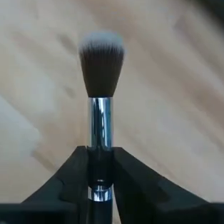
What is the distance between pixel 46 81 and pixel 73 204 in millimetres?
168

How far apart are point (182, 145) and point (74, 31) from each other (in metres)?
0.155

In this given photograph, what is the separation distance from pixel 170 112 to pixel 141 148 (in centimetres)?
4.9

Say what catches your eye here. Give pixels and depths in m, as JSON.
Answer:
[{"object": "silver ferrule", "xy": [99, 139], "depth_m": 0.096}, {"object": "brush", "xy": [101, 61], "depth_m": 0.093}]

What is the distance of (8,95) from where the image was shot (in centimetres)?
19.2

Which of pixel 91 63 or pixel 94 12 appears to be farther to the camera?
pixel 94 12

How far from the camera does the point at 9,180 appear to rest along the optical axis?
0.182m

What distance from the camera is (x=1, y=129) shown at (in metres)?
0.186

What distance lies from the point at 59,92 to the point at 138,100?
0.079m

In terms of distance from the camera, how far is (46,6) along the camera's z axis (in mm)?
219

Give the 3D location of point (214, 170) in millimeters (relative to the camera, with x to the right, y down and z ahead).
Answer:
(103, 60, 253)

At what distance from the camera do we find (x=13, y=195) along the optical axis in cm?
18.1

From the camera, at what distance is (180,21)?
10.66 inches

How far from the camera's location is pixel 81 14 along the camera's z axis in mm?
230

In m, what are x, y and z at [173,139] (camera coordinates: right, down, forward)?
(0.060, 0.028, 0.242)

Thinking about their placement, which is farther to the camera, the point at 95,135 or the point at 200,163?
the point at 200,163

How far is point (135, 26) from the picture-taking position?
0.818ft

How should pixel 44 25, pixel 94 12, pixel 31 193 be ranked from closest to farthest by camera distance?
pixel 31 193
pixel 44 25
pixel 94 12
